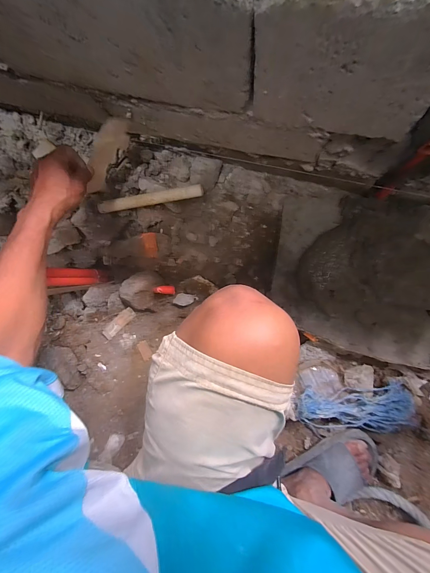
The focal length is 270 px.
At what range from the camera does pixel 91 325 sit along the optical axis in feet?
2.36

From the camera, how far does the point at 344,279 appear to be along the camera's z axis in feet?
1.94

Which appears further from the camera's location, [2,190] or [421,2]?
[2,190]

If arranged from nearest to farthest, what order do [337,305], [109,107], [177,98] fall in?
[177,98]
[109,107]
[337,305]

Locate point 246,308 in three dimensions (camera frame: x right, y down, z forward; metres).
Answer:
(0.031, 0.022, 0.268)

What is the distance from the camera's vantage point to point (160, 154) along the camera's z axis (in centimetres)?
63.1

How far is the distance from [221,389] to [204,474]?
0.12 m

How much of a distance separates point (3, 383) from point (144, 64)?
1.344 ft

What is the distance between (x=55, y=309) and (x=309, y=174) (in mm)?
701

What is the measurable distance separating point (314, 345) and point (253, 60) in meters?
0.57

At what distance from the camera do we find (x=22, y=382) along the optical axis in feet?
0.84

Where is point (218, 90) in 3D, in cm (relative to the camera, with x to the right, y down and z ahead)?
(0.4, -27.6, 38.2)

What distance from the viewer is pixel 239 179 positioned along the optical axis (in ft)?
2.11

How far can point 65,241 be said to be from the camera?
65.2 cm

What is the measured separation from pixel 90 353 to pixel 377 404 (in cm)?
69.5

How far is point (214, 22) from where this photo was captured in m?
0.27

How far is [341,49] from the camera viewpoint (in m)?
0.27

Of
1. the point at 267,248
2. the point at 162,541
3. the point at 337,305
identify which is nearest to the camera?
the point at 162,541

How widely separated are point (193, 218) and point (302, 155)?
0.29 metres

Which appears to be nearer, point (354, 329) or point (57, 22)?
point (57, 22)

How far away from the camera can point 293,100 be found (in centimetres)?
36.6

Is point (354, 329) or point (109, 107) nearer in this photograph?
point (109, 107)

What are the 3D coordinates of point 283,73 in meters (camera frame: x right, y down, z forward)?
(0.081, -0.255, 0.324)
